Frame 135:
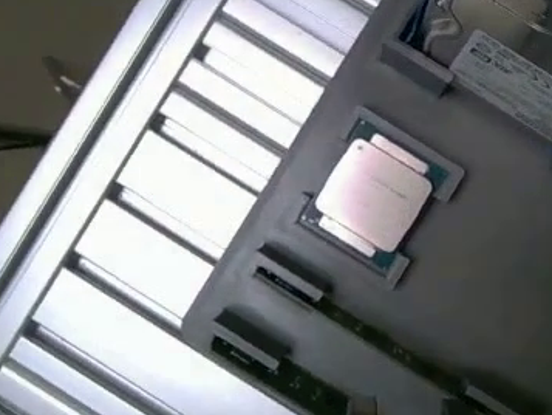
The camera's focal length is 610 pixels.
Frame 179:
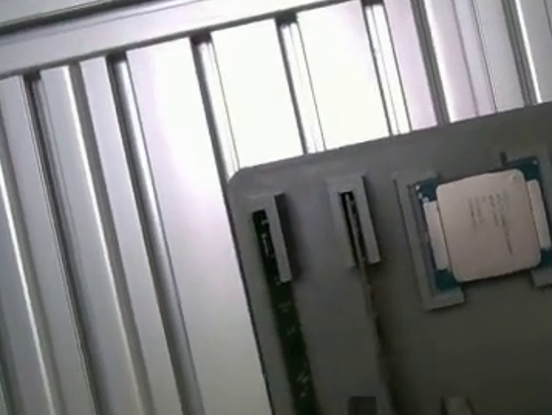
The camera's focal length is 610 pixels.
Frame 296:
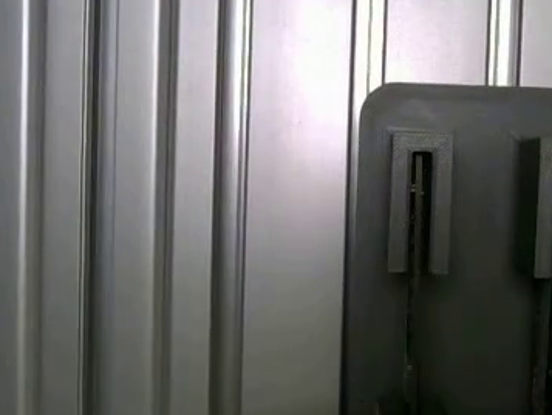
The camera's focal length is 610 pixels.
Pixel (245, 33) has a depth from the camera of 7.0 in.
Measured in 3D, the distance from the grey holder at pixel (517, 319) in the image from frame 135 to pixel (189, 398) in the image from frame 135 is 6.3 in.
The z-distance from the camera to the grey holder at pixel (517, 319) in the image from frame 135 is 10.7 in.
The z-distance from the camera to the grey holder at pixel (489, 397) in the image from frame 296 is 6.5 in.
